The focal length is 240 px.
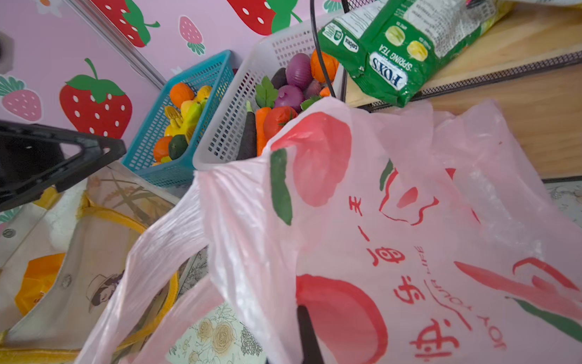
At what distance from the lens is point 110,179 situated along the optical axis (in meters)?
0.356

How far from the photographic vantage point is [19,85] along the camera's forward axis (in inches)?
22.32

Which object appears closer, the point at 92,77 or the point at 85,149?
the point at 85,149

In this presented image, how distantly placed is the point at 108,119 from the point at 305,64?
0.612 m

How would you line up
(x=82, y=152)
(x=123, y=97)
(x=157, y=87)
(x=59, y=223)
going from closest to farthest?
(x=82, y=152) < (x=59, y=223) < (x=123, y=97) < (x=157, y=87)

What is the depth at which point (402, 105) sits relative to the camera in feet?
0.625

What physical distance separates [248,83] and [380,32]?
0.398 meters

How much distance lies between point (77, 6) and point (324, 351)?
93.6 cm

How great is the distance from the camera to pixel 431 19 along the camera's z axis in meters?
0.184

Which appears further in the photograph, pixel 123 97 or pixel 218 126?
pixel 123 97

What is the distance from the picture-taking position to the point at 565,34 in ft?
0.542

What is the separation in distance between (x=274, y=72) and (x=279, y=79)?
0.203 feet

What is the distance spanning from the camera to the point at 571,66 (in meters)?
0.187

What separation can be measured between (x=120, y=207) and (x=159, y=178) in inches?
7.21

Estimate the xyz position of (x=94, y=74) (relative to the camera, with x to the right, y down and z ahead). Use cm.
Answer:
(-55.6, -28.5, 68.1)

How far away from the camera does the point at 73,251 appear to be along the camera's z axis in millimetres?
299

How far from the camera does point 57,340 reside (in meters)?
0.258

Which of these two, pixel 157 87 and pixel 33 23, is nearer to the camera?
pixel 33 23

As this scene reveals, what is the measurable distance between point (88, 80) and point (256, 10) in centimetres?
51.7

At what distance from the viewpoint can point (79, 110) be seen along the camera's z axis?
2.154 ft

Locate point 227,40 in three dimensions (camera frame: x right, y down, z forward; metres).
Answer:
(-0.164, -0.342, 0.620)

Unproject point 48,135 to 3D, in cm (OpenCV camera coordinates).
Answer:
(-19.2, -3.5, 19.1)

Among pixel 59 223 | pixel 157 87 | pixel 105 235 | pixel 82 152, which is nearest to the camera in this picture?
pixel 82 152
